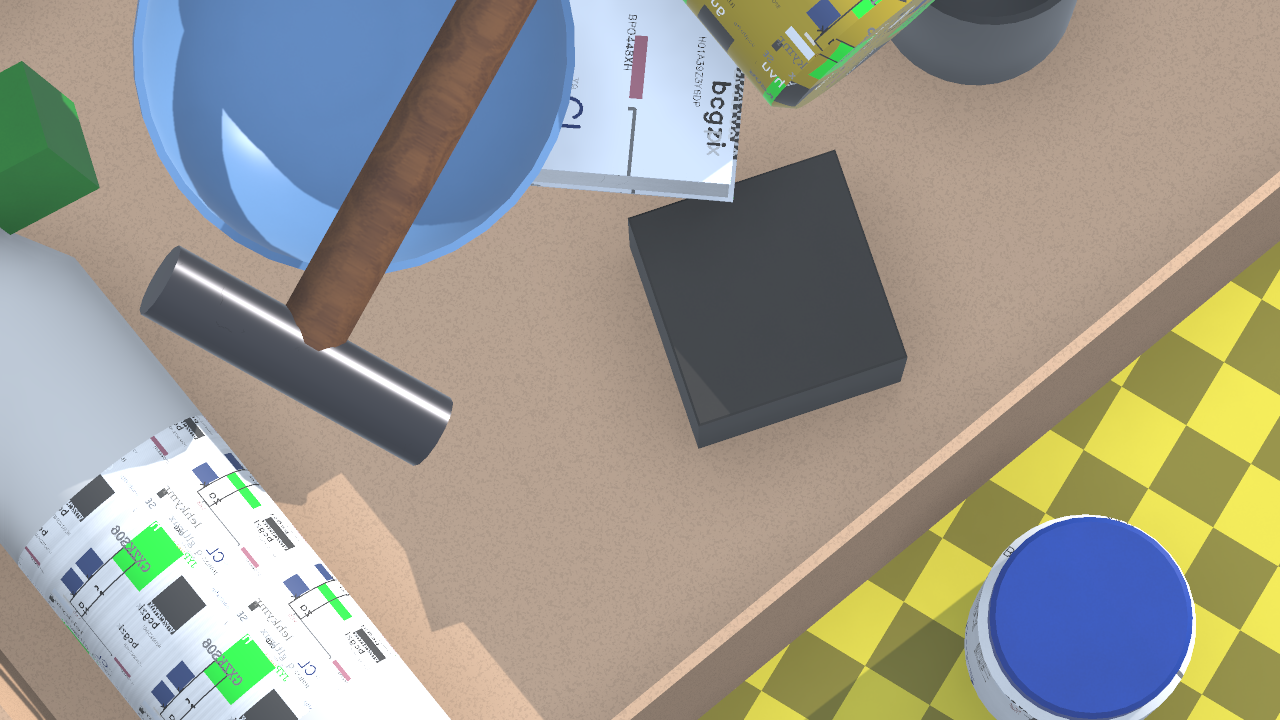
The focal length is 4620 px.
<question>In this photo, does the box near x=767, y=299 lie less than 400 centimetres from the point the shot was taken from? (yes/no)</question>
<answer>yes</answer>
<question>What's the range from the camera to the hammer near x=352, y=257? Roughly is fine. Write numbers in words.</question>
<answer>one hundred fifty-eight centimetres</answer>
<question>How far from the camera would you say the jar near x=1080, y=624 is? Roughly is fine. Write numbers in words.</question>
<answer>one hundred sixty-four centimetres</answer>
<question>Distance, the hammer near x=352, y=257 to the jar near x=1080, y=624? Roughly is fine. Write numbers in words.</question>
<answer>twenty-nine centimetres</answer>
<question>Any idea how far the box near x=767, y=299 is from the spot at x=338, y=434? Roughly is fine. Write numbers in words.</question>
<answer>eighteen centimetres</answer>
